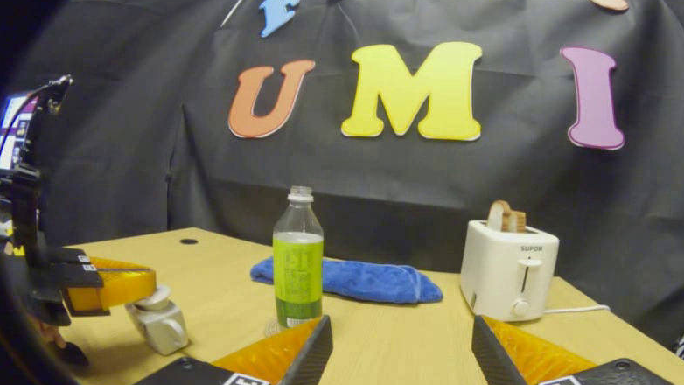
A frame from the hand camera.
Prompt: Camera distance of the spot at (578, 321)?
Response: 28cm from the camera.

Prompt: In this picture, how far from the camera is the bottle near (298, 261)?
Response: Around 30cm.

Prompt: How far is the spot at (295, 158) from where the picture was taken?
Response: Somewhere near 77cm.

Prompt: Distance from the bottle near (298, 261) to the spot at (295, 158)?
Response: That's roughly 51cm.

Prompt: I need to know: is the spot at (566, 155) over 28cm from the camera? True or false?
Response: True

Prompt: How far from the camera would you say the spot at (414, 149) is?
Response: Around 63cm.

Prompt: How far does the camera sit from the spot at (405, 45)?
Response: I'd estimate 67cm.

